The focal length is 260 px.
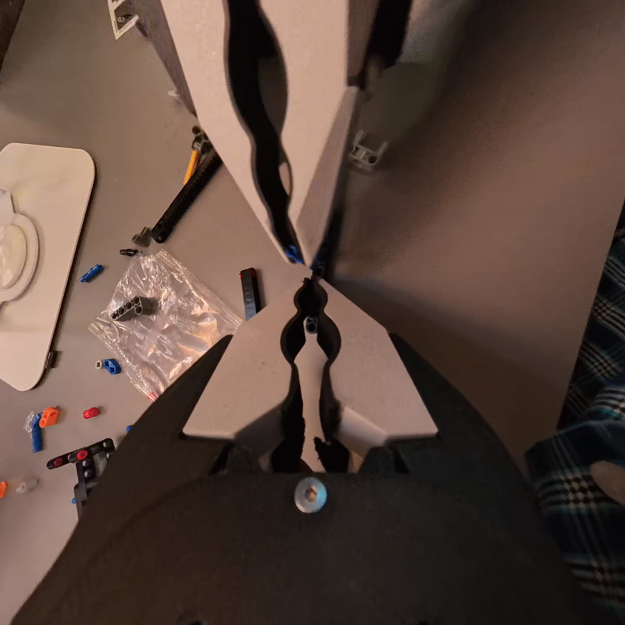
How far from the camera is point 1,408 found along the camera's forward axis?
253 mm

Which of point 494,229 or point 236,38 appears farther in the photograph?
point 494,229

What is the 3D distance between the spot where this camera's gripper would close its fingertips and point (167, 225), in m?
0.126

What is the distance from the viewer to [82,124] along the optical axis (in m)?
0.245

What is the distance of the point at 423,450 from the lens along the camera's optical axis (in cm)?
6.0

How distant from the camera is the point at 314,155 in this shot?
0.086m

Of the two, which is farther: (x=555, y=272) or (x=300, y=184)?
(x=555, y=272)

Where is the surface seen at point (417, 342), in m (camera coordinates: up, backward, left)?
(-0.016, -0.137, -0.055)

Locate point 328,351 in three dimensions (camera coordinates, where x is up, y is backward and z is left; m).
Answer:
(-0.016, -0.107, -0.006)

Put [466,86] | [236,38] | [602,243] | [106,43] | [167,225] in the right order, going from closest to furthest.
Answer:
[236,38]
[602,243]
[466,86]
[167,225]
[106,43]

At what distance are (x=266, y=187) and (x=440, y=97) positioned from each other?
11.7 cm

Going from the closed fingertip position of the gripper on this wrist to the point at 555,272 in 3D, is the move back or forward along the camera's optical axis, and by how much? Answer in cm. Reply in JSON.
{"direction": "back", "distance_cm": 3.1}

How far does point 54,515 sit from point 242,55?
1.127ft

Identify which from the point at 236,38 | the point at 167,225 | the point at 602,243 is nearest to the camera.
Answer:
the point at 236,38

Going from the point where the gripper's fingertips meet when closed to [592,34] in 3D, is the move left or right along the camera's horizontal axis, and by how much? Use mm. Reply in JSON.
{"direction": "right", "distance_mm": 130}

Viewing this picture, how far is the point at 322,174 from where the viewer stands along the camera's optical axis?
3.54 inches

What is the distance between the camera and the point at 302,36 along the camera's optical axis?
0.234 feet

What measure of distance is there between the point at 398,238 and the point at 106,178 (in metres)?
0.253

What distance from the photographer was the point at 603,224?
0.116 metres

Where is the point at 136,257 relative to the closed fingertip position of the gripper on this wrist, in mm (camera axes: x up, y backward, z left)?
(27, -54, 138)

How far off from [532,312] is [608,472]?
72 millimetres

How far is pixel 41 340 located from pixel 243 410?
0.279 meters

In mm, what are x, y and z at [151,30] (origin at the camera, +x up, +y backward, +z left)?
(94, -87, 54)

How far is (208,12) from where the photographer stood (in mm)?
77

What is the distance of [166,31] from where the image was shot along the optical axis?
8.5cm

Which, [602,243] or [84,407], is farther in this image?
[84,407]

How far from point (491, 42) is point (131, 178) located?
0.848 ft
